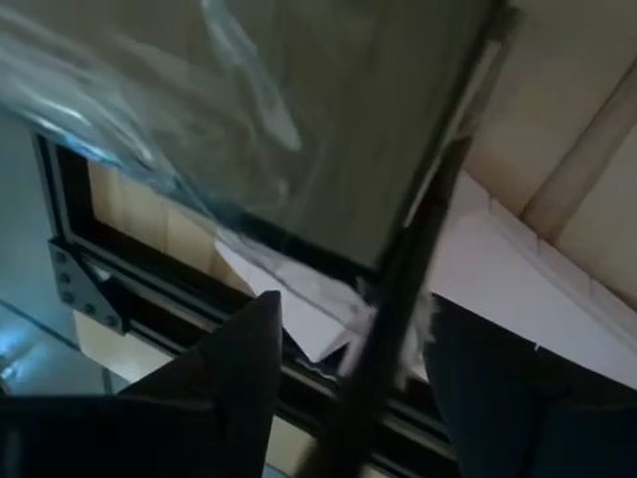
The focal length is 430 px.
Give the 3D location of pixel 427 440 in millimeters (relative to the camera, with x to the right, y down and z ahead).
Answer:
(60, 111, 236)

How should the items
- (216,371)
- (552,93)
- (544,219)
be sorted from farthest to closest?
1. (544,219)
2. (552,93)
3. (216,371)

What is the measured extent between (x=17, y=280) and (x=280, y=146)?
235.6 cm

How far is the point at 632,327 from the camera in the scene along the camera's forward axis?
0.17 metres

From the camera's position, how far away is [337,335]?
0.16 meters

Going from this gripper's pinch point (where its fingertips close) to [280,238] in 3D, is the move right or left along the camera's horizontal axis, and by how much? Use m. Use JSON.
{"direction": "left", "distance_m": 0.022}

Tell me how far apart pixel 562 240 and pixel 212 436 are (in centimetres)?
15.9

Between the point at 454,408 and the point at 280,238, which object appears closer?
the point at 454,408

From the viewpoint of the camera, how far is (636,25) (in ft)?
0.42

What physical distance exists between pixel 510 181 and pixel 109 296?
0.814 feet

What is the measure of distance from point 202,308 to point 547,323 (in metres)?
0.18

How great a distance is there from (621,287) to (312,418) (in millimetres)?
177

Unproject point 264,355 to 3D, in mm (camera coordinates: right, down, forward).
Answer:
(-11, 23, 84)

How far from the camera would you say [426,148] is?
0.511 feet

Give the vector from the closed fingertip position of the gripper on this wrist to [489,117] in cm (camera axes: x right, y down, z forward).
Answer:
(5.4, -6.4, 4.8)

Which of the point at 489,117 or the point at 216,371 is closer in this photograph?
the point at 216,371

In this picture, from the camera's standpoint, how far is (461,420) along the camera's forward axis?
0.273 ft

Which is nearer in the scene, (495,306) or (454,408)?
(454,408)

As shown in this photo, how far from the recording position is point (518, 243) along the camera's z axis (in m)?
0.16

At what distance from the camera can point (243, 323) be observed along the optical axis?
8.6 centimetres

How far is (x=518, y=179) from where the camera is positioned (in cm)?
16.4

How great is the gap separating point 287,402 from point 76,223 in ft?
0.58

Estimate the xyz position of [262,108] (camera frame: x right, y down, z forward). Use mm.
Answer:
(-22, -51, 169)

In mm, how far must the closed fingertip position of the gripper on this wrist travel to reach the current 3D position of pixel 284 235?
54

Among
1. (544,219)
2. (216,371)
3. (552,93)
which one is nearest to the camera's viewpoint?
(216,371)

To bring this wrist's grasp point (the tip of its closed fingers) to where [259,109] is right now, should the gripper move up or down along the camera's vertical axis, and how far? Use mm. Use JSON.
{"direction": "up", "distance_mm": 71}

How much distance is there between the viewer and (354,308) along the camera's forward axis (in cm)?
14.3
